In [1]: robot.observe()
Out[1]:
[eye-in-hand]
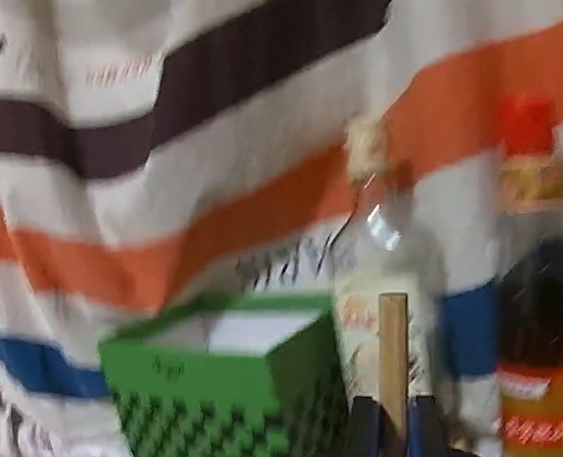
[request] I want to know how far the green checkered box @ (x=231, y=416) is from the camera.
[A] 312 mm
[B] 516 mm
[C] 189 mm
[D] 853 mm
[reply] A
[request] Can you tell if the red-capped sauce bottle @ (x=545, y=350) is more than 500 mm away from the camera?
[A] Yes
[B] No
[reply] B
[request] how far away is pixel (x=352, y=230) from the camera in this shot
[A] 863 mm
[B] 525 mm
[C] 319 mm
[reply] C
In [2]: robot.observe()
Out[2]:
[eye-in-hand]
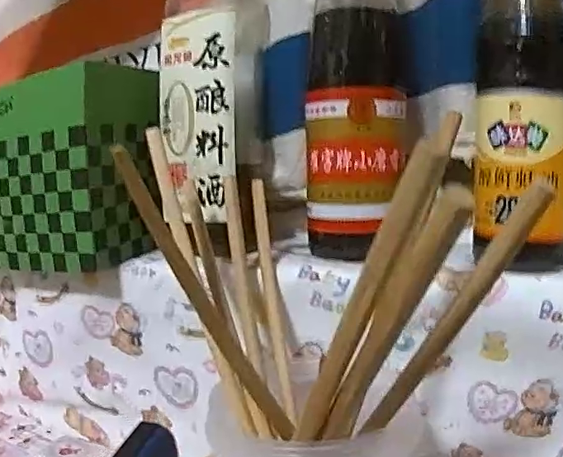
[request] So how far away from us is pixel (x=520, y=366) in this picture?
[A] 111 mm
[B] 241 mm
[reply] B
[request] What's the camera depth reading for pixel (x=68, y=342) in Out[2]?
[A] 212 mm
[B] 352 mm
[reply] B
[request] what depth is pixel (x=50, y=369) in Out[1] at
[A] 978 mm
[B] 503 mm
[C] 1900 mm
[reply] B
